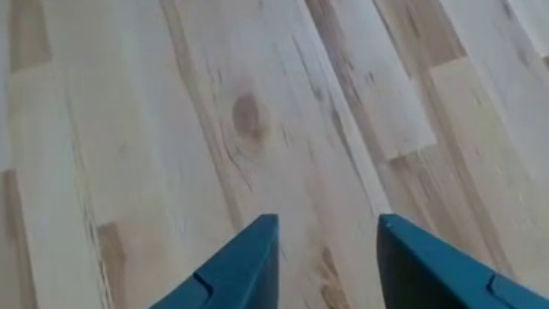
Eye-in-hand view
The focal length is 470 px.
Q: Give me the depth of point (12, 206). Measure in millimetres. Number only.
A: 309
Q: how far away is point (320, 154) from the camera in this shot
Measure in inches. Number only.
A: 11.8
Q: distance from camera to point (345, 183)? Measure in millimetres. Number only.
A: 294
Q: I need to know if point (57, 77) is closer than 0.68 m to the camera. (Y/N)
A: Y
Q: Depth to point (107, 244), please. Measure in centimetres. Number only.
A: 29.7
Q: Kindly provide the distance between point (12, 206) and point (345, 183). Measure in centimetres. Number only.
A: 21.6
